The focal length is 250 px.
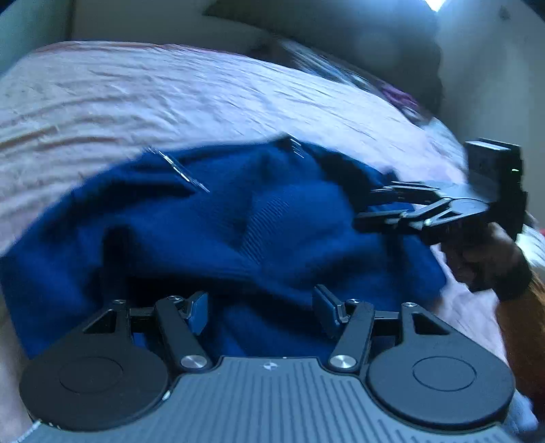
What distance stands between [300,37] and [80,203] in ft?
4.907

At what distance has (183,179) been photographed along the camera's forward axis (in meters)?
0.220

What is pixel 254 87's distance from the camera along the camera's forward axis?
0.429 metres

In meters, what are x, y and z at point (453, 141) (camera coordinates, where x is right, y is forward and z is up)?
(0.971, 1.012, 0.457)

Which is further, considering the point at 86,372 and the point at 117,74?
the point at 117,74

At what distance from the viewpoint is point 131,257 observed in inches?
6.09

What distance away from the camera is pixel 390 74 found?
1445 mm

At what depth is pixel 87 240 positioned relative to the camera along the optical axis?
0.509 ft

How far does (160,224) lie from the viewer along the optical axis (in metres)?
0.183

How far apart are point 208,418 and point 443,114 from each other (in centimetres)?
266.5

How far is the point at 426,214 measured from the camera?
0.681 ft

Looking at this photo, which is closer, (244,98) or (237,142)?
(237,142)

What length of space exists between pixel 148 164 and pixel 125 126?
90 mm

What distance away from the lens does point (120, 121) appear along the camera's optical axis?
24.3 cm

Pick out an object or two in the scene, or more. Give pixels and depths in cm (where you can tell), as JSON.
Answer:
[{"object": "blue garment", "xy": [238, 232]}, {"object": "bed", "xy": [136, 102], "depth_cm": 27.6}]

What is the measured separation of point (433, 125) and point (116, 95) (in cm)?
130.5

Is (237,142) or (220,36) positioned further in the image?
(220,36)

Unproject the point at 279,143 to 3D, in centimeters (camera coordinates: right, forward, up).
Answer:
(1.5, 33.0, 11.5)
